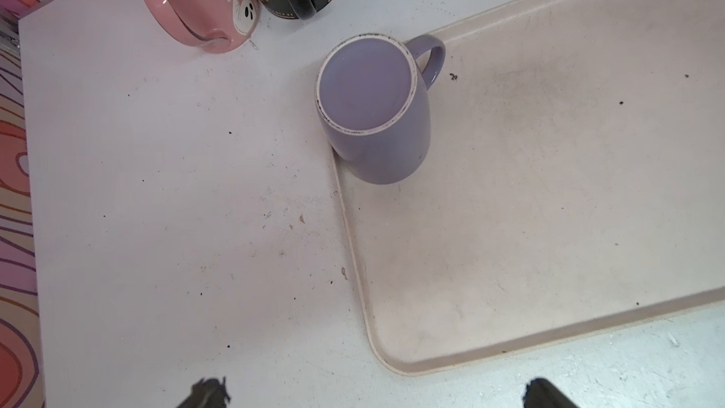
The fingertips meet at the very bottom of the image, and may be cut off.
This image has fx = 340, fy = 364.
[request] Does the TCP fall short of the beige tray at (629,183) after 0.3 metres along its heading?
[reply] no
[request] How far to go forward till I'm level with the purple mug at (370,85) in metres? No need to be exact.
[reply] 0.18 metres
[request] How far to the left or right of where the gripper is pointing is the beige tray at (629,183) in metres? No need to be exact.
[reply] 0.21 metres right
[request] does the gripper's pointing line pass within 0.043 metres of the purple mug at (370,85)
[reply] no
